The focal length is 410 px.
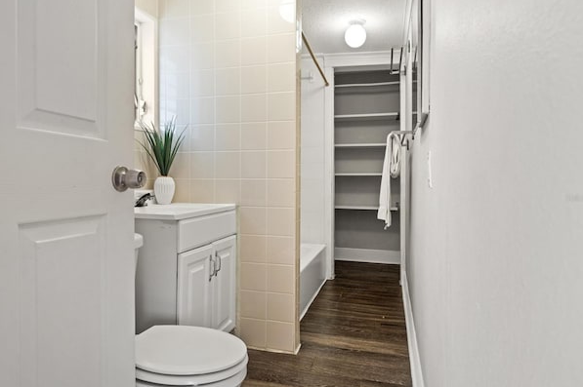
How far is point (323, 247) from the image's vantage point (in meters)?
3.85

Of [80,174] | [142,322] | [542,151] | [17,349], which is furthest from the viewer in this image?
[142,322]

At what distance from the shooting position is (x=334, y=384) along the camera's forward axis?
1916mm

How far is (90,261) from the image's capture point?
2.90 ft

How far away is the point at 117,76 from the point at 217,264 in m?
1.26

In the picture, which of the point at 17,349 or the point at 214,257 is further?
the point at 214,257

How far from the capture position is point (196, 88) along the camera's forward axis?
2.35 meters

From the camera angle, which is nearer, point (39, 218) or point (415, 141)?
point (39, 218)

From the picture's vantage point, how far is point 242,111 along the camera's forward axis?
2.27 metres

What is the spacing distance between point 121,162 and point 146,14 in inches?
65.3

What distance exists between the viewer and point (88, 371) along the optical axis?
883mm

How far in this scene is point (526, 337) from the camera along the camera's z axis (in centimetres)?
42

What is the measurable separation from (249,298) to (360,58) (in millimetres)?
2860

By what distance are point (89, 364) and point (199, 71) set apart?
5.94 ft

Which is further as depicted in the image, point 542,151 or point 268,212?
point 268,212

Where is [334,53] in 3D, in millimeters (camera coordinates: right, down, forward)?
(432, -1415, 4133)

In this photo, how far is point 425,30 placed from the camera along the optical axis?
5.38 feet

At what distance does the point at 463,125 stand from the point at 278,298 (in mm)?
1675

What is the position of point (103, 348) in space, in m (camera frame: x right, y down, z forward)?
(-0.43, 0.36, 0.93)

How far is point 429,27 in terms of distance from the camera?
1.51 metres

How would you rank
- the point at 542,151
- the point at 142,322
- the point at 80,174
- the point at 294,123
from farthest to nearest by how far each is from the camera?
the point at 294,123, the point at 142,322, the point at 80,174, the point at 542,151

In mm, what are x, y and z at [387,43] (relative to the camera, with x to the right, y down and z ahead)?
(902, -1417, 3875)

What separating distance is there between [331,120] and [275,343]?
2.41 m
